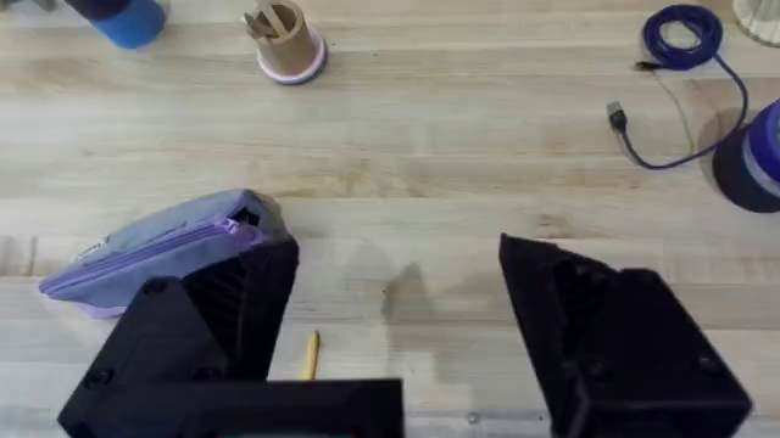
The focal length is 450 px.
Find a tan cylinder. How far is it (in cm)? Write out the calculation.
Location: (288, 50)
Endpoints: (259, 46), (308, 27)
Span in pixels = sqrt((308 - 259)**2 + (46 - 27)**2) = 53 px
True span ~ 5.6 cm
Depth = focal length * true span / span in pixels = 450 * 5.6 / 53 = 47.5 cm
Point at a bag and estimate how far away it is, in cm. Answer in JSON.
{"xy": [201, 231], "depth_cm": 40.3}
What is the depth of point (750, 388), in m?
0.428
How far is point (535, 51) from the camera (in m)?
0.523
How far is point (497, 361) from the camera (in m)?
0.450
